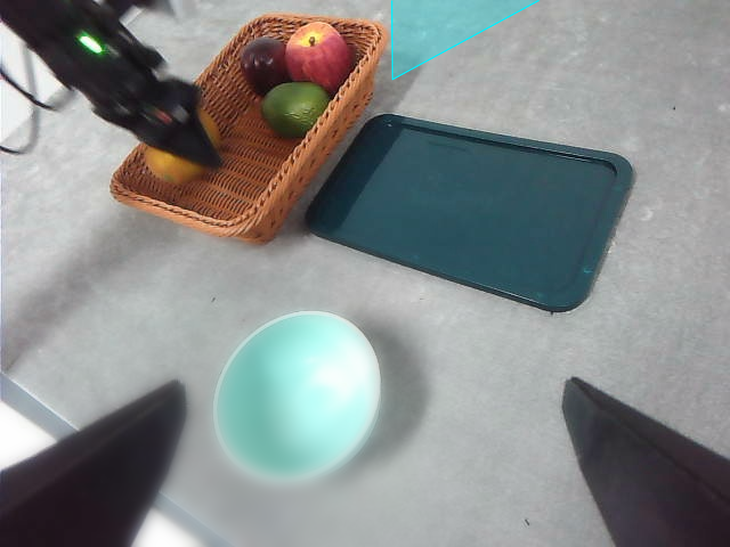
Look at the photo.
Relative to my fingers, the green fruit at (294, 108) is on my left.
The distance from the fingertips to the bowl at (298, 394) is 12 inches.
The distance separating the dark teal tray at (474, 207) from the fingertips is 14 inches.
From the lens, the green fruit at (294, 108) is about 20 inches away.
